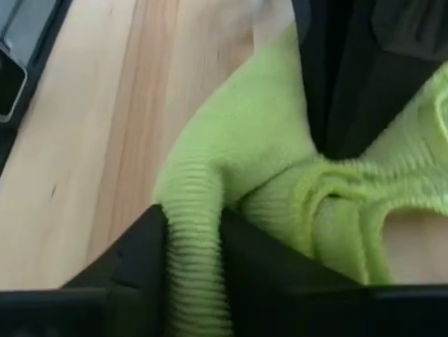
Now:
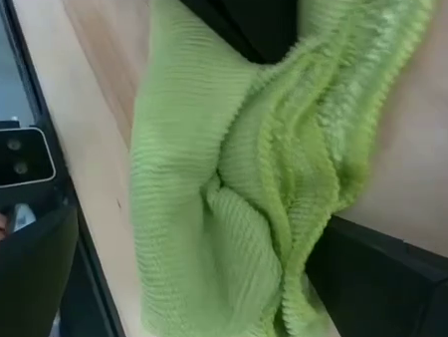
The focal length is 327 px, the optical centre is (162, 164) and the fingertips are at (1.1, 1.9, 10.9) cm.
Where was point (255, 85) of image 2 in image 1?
[306, 160]
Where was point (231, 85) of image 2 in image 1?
[293, 146]
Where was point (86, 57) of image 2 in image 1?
[125, 52]
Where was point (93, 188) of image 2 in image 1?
[32, 161]
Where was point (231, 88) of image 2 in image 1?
[292, 148]
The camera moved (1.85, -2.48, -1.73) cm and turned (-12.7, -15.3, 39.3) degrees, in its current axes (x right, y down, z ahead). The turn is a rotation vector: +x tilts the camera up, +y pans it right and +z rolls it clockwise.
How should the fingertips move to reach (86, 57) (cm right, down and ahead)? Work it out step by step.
Same point in image 1: (125, 52)
Lens distortion: small
With the camera's turn undone = (125, 52) rotated by (12.7, 15.3, -39.3) degrees = (114, -3)
Parallax in y = -3 - 57 = -60 px
Pixels from centre = -3 - 164 = -167 px
Depth = (focal length × move down - pixels from centre × move ahead) / parallax = (327 × (-2.48) - (-167) × (-1.73)) / (-60) = (-810.96 - 288.91) / (-60) = -1099.87 / (-60) = 18.3 cm
Right of the camera = (x - centre x) × depth / focal length = (86 - 162) × 18.3 / 327 = -4.3 cm
Down from the camera = (y - centre y) × depth / focal length = (57 - 164) × 18.3 / 327 = -6.0 cm
From the fingertips = (right, down, depth) - fingertips = (-4.3, -6.0, 18.3) - (1.1, 1.9, 10.9) = (-5.4, -7.9, 7.4) cm
If I closed now, would that point be between the fingertips? no
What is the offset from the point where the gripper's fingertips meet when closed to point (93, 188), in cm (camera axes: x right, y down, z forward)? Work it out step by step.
Same point in image 1: (32, 161)
Lens distortion: small
With the camera's turn undone = (32, 161) rotated by (12.7, 15.3, -39.3) degrees = (122, 146)
Parallax in y = 146 - 188 = -42 px
Pixels from centre = 146 - 164 = -18 px
Depth = (focal length × move down - pixels from centre × move ahead) / parallax = (327 × (-2.48) - (-18) × (-1.73)) / (-42) = (-810.96 - 31.14) / (-42) = -842.1 / (-42) = 20.1 cm
Right of the camera = (x - centre x) × depth / focal length = (93 - 162) × 20.1 / 327 = -4.2 cm
Down from the camera = (y - centre y) × depth / focal length = (188 - 164) × 20.1 / 327 = 1.5 cm
From the fingertips = (right, down, depth) - fingertips = (-4.2, 1.5, 20.1) - (1.1, 1.9, 10.9) = (-5.3, -0.4, 9.2) cm
If I closed now, would that point be between the fingertips? no
